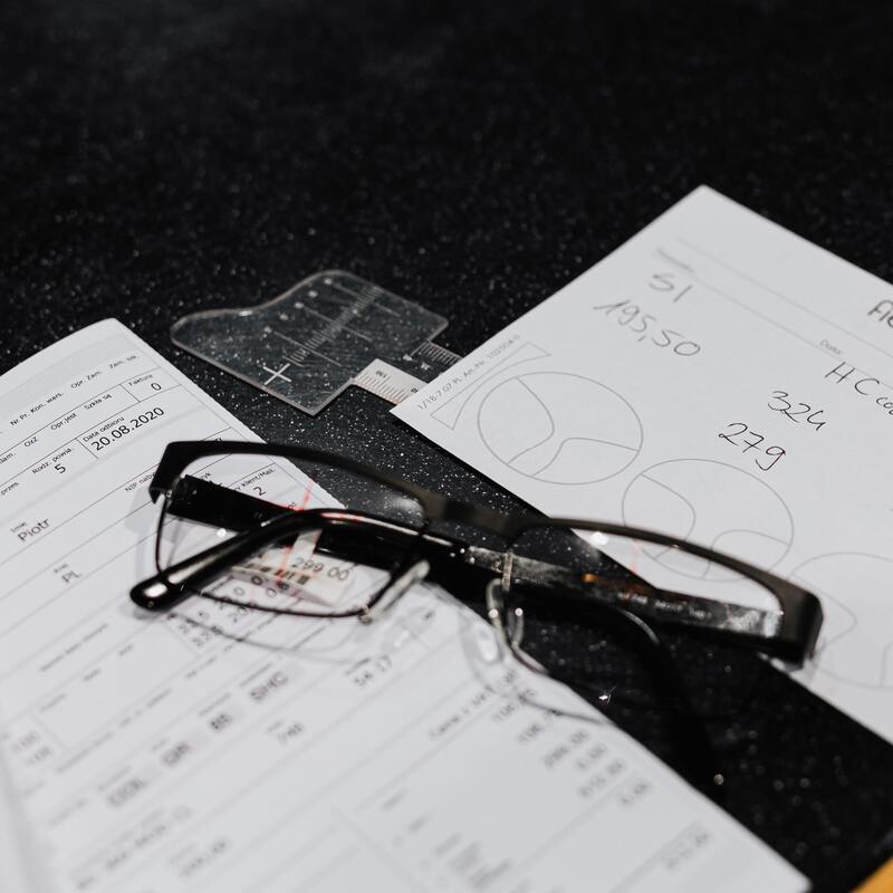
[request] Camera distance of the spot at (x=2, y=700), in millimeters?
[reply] About 318 mm.
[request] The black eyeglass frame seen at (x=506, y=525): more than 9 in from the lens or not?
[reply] Yes.
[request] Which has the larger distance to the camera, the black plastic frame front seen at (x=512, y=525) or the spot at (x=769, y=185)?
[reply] The spot at (x=769, y=185).
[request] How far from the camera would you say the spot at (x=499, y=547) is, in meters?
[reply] About 0.340 m.
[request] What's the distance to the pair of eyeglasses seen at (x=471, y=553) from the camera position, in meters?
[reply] About 0.331 m.
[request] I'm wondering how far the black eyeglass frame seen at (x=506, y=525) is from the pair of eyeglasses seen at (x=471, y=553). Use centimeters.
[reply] About 0.9 cm.
